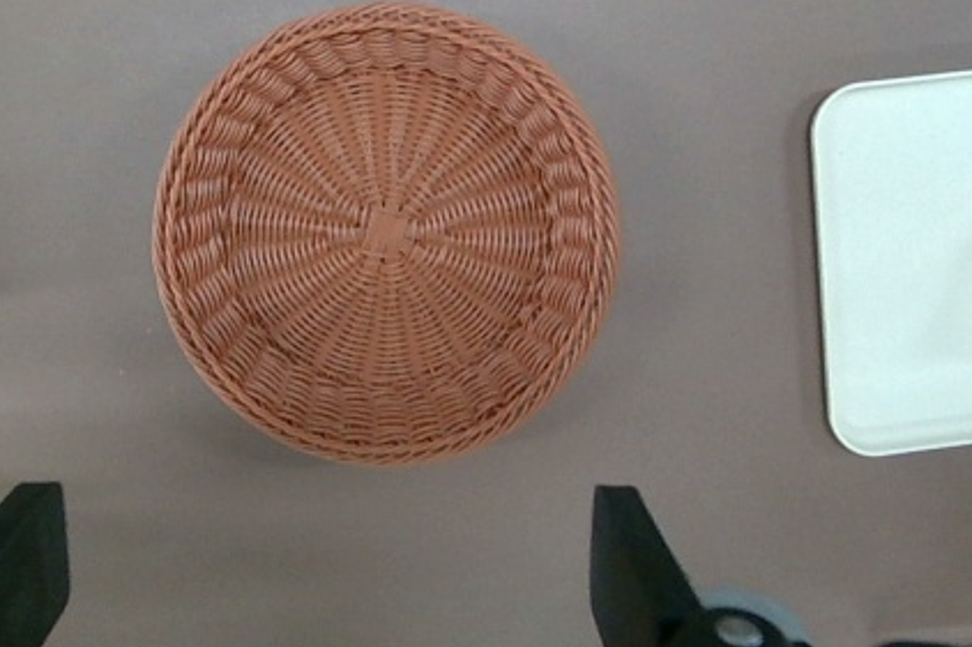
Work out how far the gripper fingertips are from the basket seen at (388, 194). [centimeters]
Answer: 44.2 centimeters
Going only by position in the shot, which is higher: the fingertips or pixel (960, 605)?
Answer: the fingertips
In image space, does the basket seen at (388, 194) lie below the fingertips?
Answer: no
